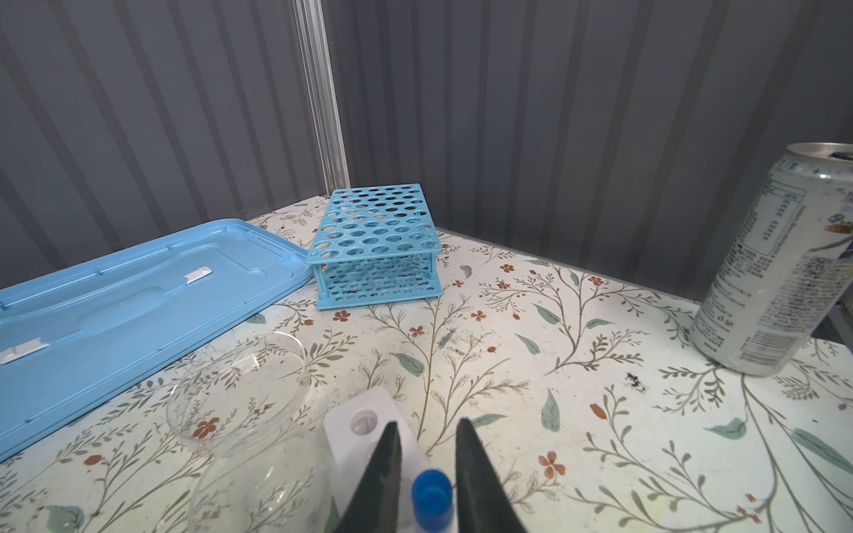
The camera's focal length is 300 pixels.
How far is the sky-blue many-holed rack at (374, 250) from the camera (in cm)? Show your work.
Real span ≈ 12.7 cm
Opposite edges: (308, 251), (438, 238)
Span in pixels = √((438 − 308)² + (251 − 238)²) = 131 px
Depth = focal length × real span / span in pixels = 300 × 12.7 / 131 = 29.1 cm
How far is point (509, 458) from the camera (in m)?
0.184
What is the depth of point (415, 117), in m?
0.494
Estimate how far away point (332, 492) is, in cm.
17.2
